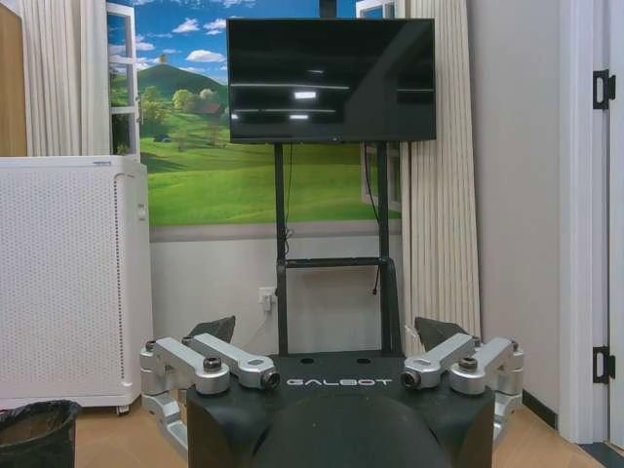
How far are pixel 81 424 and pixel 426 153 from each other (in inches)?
75.13

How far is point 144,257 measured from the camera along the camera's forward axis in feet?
5.670

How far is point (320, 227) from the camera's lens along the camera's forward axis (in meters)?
2.029

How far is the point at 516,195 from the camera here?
5.230ft

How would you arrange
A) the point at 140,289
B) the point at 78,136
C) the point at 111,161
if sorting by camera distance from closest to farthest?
the point at 111,161, the point at 140,289, the point at 78,136

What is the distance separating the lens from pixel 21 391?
152.4cm

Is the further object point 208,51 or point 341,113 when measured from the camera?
point 208,51

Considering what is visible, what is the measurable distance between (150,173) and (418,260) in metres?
1.460

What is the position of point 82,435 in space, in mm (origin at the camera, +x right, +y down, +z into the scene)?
(-849, 747, 1429)

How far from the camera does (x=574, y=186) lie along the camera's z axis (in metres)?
1.257

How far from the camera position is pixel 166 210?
2.022 meters

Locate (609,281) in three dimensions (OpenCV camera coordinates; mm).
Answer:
(1013, 146, 1265)

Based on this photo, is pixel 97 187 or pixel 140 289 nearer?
pixel 97 187

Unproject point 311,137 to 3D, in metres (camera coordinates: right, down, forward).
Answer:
(0.020, -0.460, 1.760)

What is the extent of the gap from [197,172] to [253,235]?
445 millimetres

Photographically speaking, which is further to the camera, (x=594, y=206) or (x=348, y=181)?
(x=348, y=181)

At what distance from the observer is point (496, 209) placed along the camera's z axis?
1.741 m

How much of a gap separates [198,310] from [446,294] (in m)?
1.291

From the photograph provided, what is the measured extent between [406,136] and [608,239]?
2.922 feet

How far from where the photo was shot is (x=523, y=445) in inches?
51.68

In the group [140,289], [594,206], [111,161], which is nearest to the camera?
[594,206]

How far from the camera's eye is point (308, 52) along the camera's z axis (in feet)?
5.682

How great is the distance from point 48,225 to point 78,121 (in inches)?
25.22
